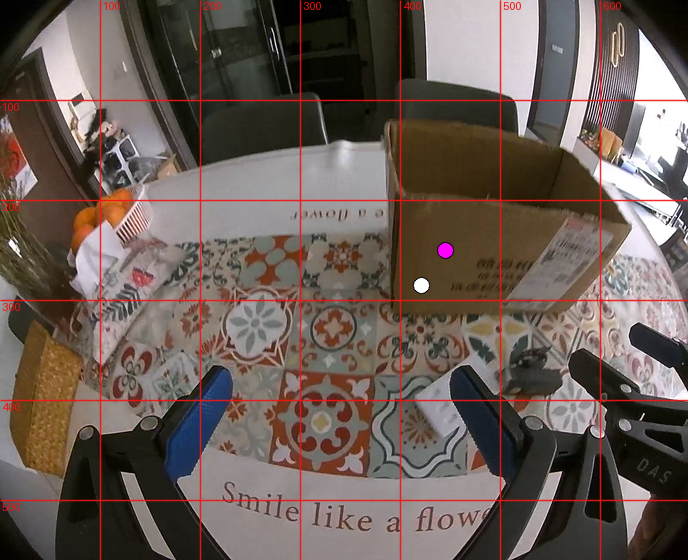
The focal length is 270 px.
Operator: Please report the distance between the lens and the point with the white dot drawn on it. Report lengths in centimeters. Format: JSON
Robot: {"answer_cm": 22.4}
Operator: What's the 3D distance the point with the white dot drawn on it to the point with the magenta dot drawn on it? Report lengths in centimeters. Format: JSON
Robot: {"answer_cm": 4.7}
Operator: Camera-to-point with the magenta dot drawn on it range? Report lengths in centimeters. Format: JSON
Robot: {"answer_cm": 18.4}
